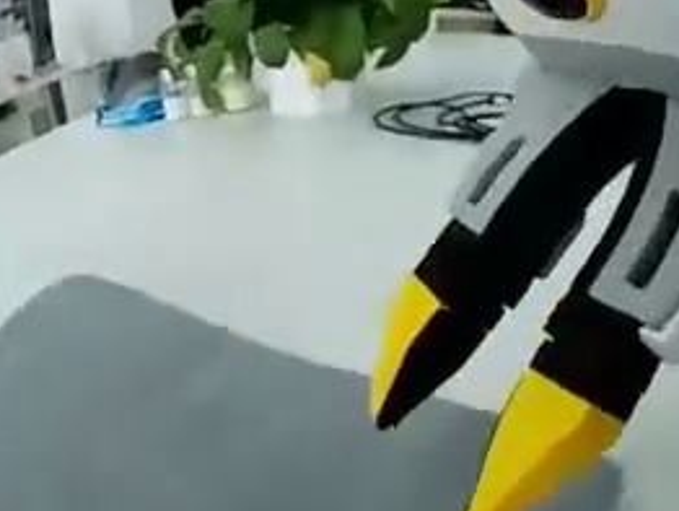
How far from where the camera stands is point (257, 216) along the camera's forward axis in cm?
44.7

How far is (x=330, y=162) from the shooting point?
552 millimetres

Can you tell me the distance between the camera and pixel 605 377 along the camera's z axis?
0.117 meters

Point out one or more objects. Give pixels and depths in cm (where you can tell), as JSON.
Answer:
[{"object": "grey towel", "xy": [206, 499], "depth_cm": 20.5}, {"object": "coiled black cable", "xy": [439, 112]}, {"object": "white table", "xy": [193, 198], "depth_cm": 50.7}]

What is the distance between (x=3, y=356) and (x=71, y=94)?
11.225 feet

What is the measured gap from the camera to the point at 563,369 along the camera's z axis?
0.405ft

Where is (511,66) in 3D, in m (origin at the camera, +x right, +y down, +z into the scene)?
(0.339, -0.414, 1.082)

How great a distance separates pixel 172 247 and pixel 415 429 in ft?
0.868

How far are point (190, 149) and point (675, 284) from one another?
0.627 m

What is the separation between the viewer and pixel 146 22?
2.723 meters

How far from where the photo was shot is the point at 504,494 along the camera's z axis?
0.125m

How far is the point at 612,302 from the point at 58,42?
384.3 cm

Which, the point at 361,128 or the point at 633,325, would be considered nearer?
the point at 633,325

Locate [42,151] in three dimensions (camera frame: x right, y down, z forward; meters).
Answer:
(-0.521, -0.204, 0.852)

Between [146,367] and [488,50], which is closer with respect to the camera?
[146,367]

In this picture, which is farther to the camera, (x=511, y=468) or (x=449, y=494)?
(x=449, y=494)

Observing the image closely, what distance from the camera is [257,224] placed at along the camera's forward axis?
436 mm

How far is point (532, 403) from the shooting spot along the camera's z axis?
0.127 metres
